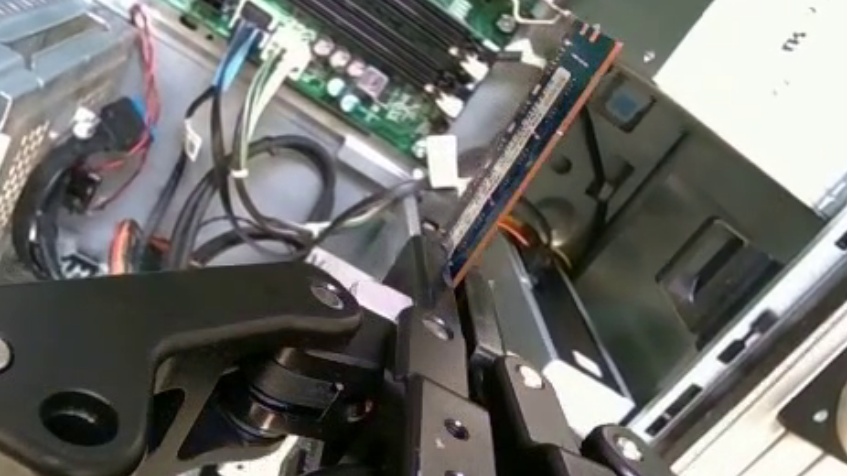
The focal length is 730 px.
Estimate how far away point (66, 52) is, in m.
0.272
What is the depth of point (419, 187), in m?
0.355
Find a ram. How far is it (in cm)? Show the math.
Position in the image: (529, 127)
Endpoints: (450, 253), (601, 32)
Apparent size = √((601 - 450)² + (253 - 32)²) = 268 px
True size ≈ 5.0 cm
Distance from the camera = focal length × true size / apparent size = 730 × 5.0 / 268 = 13.6 cm
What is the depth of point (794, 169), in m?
0.234
